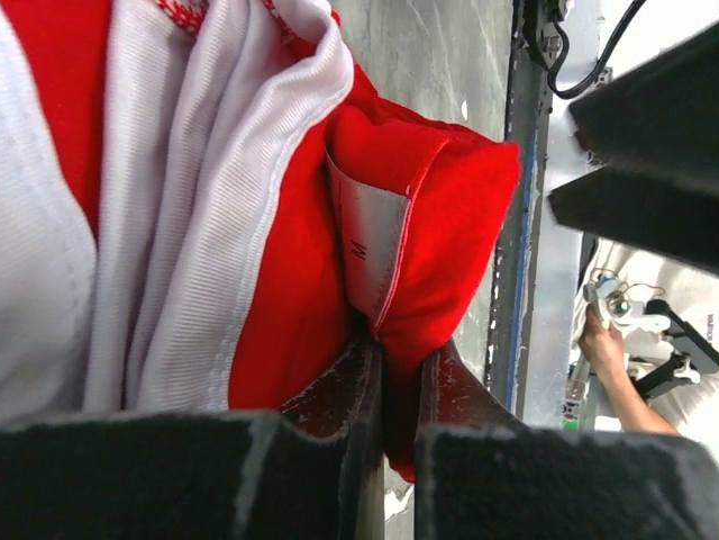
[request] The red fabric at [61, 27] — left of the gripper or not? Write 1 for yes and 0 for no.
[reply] 1
